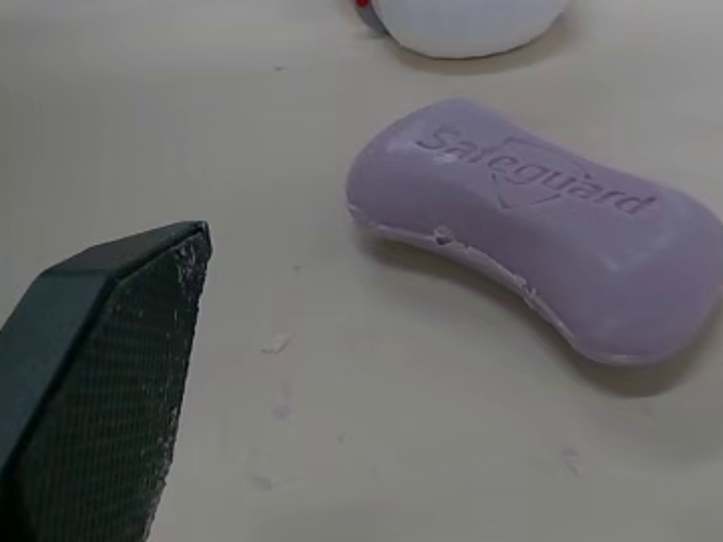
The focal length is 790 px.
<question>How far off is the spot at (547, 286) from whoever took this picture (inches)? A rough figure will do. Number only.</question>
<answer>6</answer>
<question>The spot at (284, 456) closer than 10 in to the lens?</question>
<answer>yes</answer>
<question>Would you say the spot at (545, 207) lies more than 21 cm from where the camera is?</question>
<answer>no</answer>
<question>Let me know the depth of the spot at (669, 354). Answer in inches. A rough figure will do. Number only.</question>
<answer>6</answer>
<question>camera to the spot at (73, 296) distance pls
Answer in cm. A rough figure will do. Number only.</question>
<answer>7</answer>
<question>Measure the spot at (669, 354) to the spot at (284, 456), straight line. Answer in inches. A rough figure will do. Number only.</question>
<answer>3</answer>
